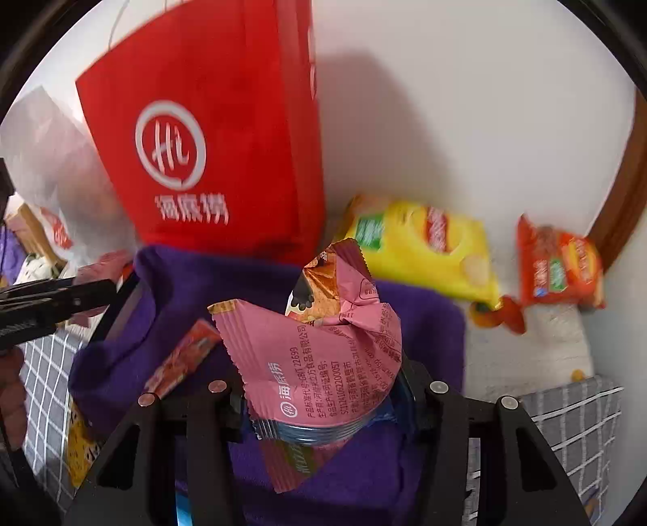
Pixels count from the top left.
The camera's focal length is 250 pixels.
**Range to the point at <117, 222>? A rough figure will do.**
0.24 meters

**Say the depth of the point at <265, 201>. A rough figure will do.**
0.18 meters

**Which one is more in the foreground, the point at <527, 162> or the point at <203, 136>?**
the point at <203, 136>

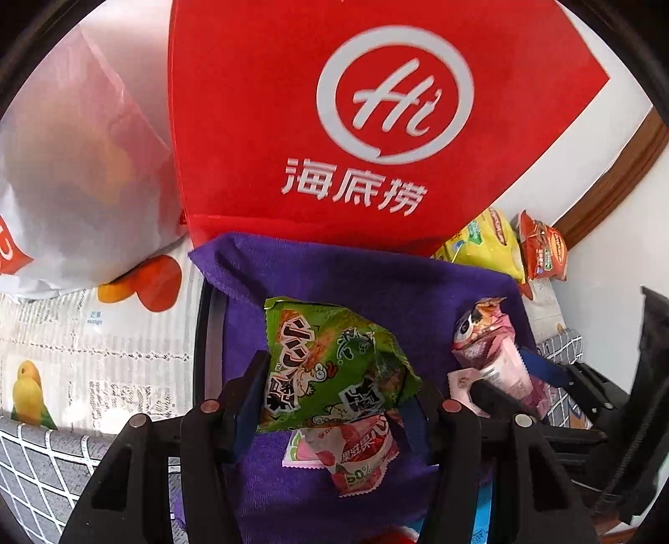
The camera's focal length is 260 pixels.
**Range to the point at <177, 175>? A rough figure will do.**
0.12 meters

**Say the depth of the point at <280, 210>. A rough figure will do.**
0.16 meters

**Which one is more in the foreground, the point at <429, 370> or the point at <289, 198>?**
the point at <289, 198>

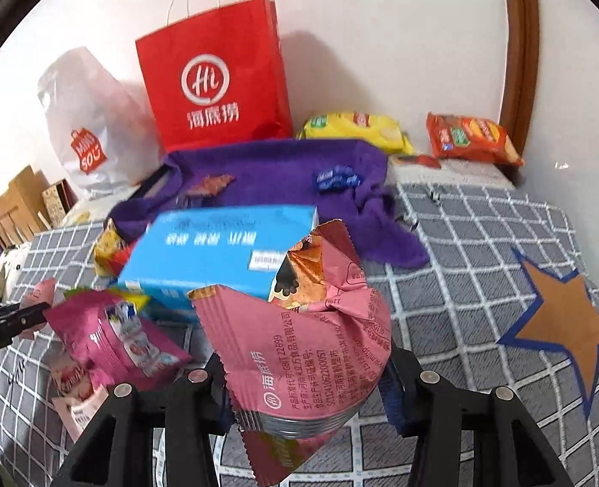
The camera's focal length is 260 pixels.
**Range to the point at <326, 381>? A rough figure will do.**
0.07 meters

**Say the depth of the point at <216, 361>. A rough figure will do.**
0.08 meters

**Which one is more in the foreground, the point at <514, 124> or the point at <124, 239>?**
the point at <124, 239>

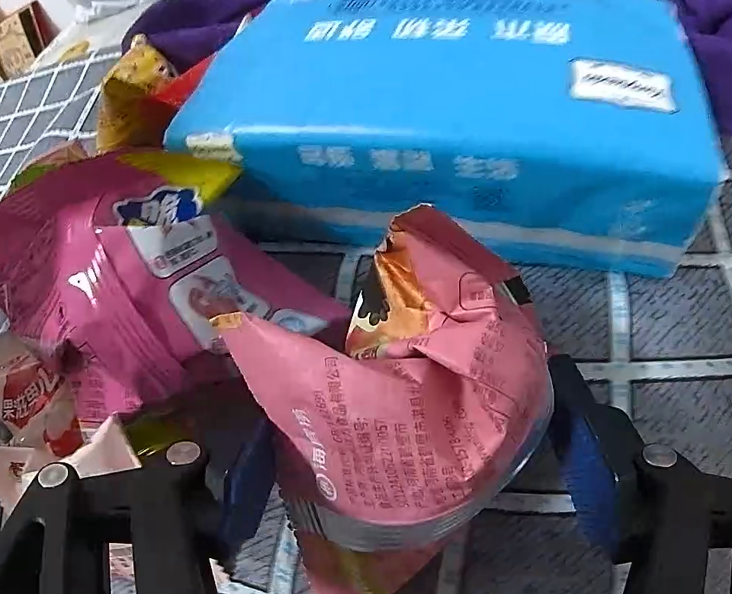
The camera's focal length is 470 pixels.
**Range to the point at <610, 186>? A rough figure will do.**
0.09 meters

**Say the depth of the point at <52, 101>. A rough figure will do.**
0.28 meters

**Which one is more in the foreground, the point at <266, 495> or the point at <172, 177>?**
the point at <266, 495>

